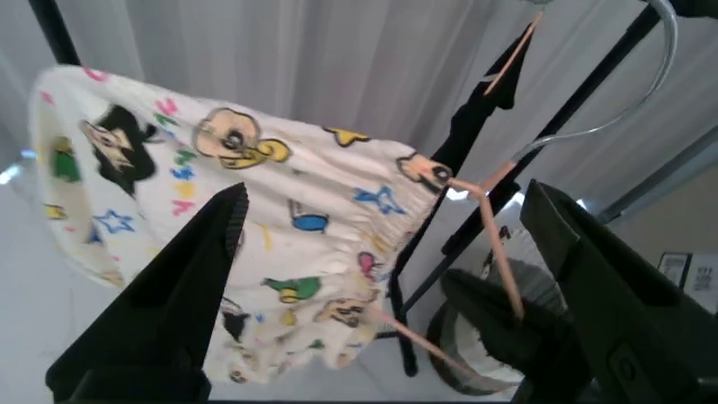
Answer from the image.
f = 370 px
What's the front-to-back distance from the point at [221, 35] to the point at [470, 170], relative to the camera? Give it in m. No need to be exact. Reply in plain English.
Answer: The extra depth of the point at [470, 170] over the point at [221, 35] is 0.6 metres.
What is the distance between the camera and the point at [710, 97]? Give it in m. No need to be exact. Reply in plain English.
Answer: Along the camera's viewing axis, the point at [710, 97] is 1.2 metres out.
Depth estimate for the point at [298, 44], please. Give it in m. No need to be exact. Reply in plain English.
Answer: From the viewpoint of this photo, the point at [298, 44] is 1.1 metres away.
